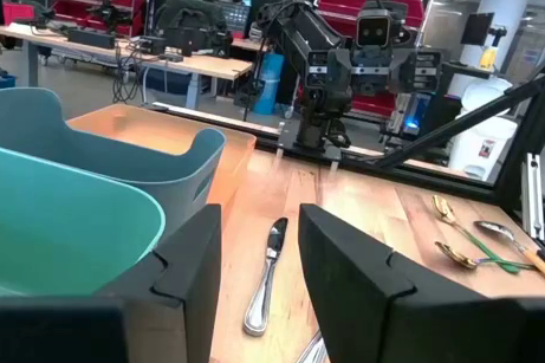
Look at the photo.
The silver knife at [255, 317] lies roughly 26 cm from the fingertips.
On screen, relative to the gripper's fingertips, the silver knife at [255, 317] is lower.
